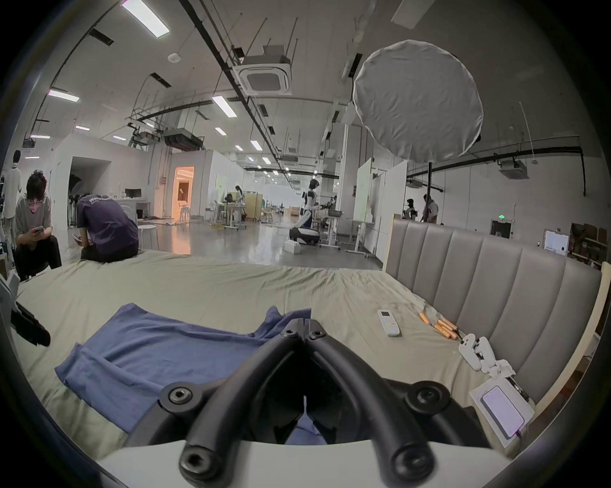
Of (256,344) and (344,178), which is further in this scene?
(344,178)

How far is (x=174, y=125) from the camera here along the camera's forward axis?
4.957m

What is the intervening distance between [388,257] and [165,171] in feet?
28.137

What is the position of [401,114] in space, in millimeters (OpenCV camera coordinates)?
(594, -807, 824)

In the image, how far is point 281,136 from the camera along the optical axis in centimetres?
710.4

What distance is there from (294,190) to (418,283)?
22.694 feet

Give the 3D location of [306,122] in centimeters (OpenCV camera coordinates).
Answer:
(2.9, -512.8, 647.0)

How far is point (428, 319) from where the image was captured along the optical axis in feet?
1.749

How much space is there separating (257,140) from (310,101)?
277.5 cm

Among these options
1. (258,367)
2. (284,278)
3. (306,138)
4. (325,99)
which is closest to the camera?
(258,367)

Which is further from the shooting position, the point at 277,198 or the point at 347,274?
the point at 277,198

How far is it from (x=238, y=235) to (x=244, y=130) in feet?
16.433

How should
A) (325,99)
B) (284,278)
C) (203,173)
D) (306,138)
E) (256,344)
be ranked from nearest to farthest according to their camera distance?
(256,344) → (284,278) → (325,99) → (203,173) → (306,138)

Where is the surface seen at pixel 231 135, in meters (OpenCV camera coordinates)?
(-3.265, -4.757, 6.538)

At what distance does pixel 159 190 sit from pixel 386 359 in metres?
8.543

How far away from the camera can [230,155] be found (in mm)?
7159

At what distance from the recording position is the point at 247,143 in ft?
22.691

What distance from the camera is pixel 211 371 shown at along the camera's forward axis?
0.282m

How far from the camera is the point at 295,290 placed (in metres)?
0.745

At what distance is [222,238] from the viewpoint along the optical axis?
3994mm

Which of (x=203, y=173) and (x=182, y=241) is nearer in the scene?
(x=182, y=241)

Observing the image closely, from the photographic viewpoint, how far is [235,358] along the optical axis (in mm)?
339

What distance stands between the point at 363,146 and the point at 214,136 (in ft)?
20.161
